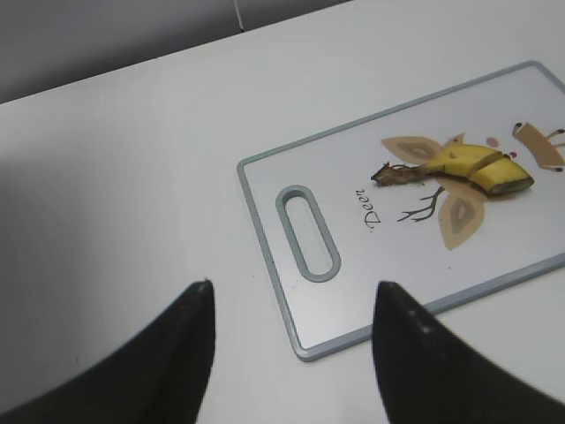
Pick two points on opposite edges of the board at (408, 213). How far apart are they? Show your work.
Real span ~ 28.0 cm
Endpoints: (267, 263), (543, 167)
Span in pixels = sqrt((543 - 267)**2 + (263 - 167)**2) = 292 px
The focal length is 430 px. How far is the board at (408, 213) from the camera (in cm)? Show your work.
Distance = focal length * real span / span in pixels = 430 * 28.0 / 292 = 41.2 cm
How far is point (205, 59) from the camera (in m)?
0.599
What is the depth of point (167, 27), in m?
0.637
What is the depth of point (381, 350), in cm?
10.9
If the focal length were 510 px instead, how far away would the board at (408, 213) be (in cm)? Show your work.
Distance = focal length * real span / span in pixels = 510 * 28.0 / 292 = 48.9 cm
